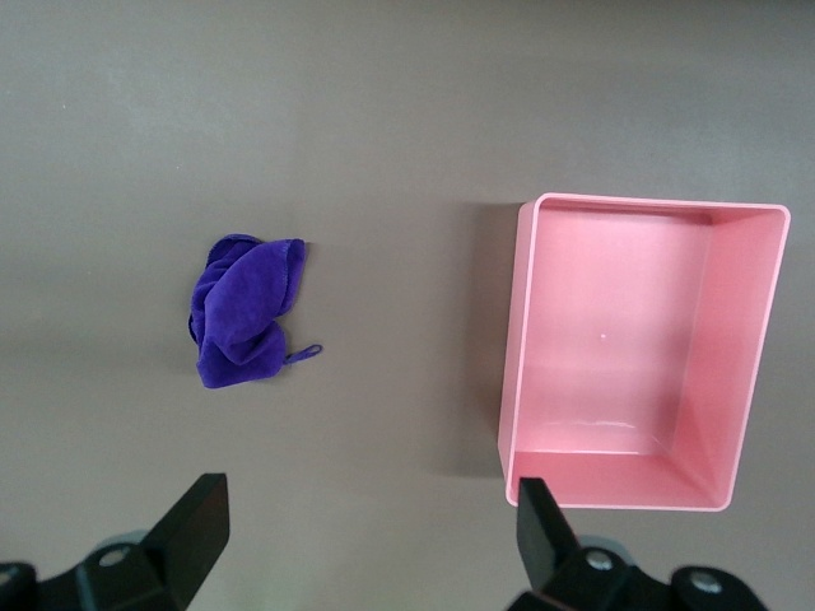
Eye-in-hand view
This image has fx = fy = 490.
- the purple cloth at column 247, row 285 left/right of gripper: Left
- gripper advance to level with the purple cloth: 13.9 in
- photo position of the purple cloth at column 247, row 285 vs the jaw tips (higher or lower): Higher
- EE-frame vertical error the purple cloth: Up by 1.6 in
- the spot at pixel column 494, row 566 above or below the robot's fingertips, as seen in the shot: Below
